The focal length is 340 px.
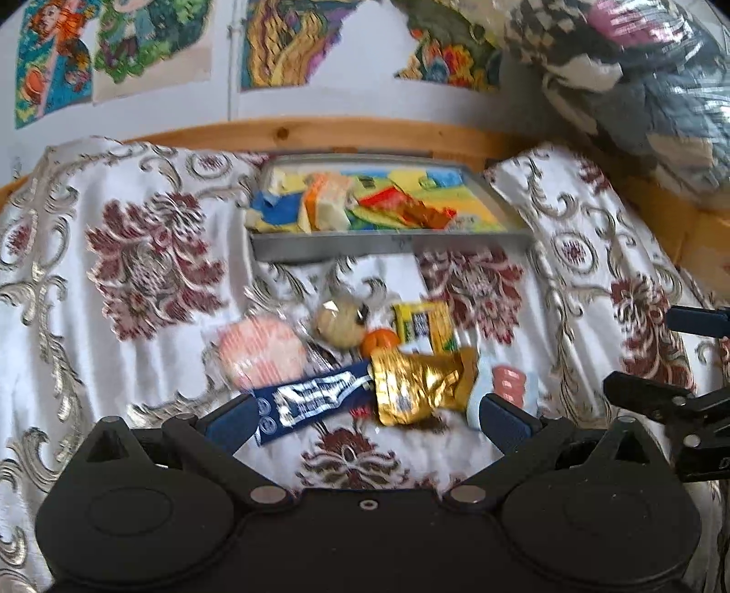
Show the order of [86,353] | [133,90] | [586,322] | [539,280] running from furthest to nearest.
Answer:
1. [133,90]
2. [539,280]
3. [586,322]
4. [86,353]

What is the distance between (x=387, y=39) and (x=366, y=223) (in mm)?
402

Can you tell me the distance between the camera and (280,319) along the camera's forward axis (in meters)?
0.300

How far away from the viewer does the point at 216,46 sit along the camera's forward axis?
0.420 meters

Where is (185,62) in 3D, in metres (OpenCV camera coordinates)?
(-0.331, -0.452, 0.418)

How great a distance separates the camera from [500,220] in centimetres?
47.1

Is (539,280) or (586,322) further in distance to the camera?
(539,280)

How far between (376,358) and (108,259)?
0.261 meters

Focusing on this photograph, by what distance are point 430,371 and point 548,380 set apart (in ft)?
0.411

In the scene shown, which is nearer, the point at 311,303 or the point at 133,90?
the point at 311,303

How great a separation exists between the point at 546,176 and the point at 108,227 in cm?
60.7

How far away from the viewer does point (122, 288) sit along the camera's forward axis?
24.2 centimetres

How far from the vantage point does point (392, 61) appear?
51.3 centimetres

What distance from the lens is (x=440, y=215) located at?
1.442 ft

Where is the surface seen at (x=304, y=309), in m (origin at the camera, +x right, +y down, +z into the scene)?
(-0.062, -0.004, 0.325)

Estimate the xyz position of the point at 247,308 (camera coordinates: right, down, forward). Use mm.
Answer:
(-113, -5, 304)

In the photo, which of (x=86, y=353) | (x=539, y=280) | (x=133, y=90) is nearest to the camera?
(x=86, y=353)

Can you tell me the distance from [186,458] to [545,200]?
1.779 feet

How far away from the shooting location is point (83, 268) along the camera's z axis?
22.5 cm

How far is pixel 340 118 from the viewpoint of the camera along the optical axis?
50.4 cm

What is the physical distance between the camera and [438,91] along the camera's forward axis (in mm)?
564

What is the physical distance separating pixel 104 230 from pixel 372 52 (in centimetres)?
54.0

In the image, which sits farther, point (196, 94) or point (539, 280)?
point (196, 94)
